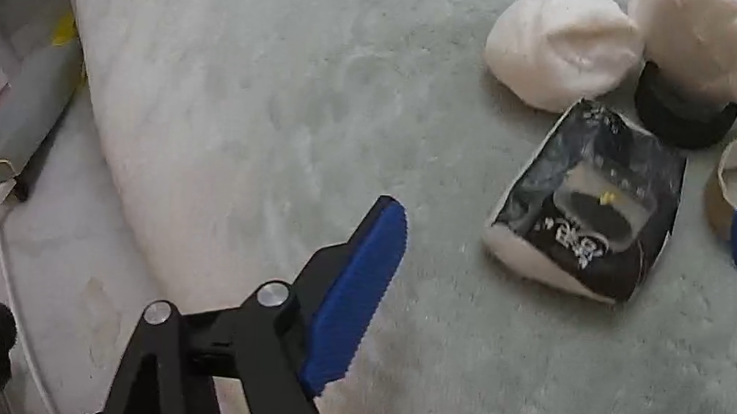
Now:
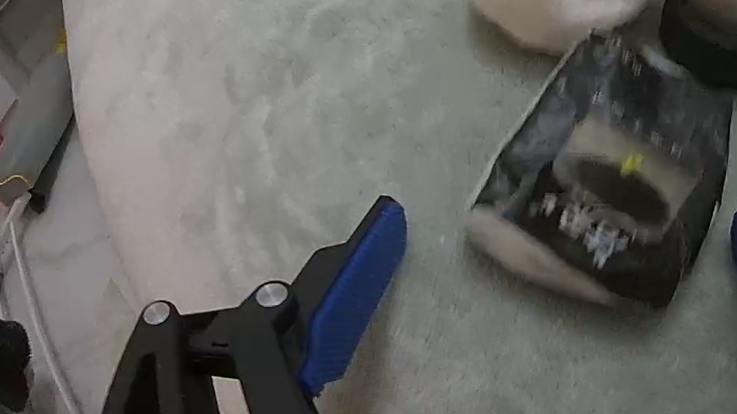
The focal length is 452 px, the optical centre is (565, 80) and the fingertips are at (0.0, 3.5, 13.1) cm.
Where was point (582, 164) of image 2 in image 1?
[573, 196]
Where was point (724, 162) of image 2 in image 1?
[677, 201]
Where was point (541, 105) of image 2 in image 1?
[543, 154]
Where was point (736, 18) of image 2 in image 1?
[696, 91]
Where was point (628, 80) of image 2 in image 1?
[607, 139]
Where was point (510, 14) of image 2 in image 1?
[519, 80]
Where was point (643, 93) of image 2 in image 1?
[618, 149]
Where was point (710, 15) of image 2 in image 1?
[676, 88]
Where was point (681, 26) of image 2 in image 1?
[652, 96]
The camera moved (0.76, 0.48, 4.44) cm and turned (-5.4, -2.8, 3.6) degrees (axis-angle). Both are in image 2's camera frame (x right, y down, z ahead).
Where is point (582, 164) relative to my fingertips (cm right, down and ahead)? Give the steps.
In image 1: (573, 196)
Lens distortion: small
Without the rotation = (573, 196) rotated by (5.4, 2.8, -3.6) degrees = (601, 150)
Disparity in x = 601 - 582 = 19 px
Pixels from centre = 601 - 565 = 36 px
Depth = (focal length * move right - pixels from centre * move ahead) / disparity = (452 * 0.76 - 36 * 4.44) / 19 = (343.52 - 159.84) / 19 = 183.68 / 19 = 9.7 cm
Right of the camera = (x - centre x) * depth / focal length = (582 - 565) * 9.7 / 452 = 0.4 cm
Down from the camera = (y - centre y) * depth / focal length = (164 - 80) * 9.7 / 452 = 1.8 cm
From the fingertips = (right, down, depth) - fingertips = (0.4, 1.8, 9.7) - (0.0, 3.5, 13.1) = (0.4, -1.7, -3.4) cm
Would closing now pinch that exact spot? no
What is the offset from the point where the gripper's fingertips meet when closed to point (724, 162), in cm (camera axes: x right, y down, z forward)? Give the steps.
In image 1: (677, 201)
Lens distortion: too large to triangulate
Depth: about 11.6 cm
Right of the camera: about 4.3 cm
Down from the camera: about 2.2 cm
From the fingertips = (right, down, depth) - fingertips = (4.3, 2.2, 11.6) - (0.0, 3.5, 13.1) = (4.3, -1.3, -1.5) cm
Would closing now pinch that exact spot? maybe
